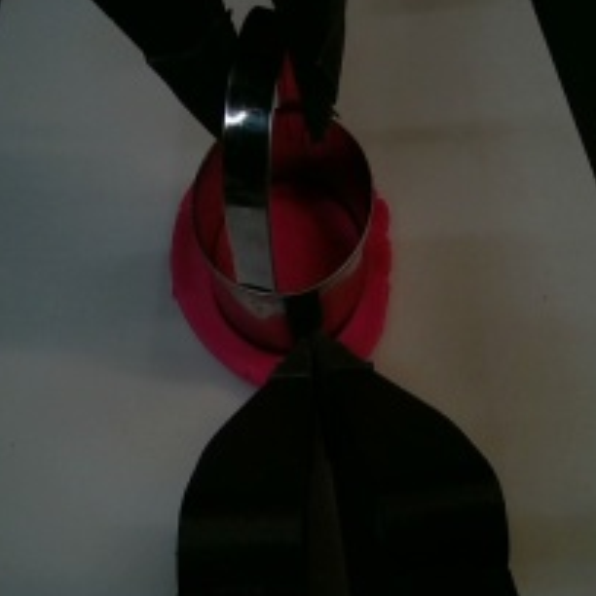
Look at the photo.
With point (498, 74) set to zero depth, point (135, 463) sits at -38 mm.
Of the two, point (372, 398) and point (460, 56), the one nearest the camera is point (372, 398).
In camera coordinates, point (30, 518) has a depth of 125 mm.
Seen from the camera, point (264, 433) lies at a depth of 92 mm.
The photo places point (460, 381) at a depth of 129 mm.
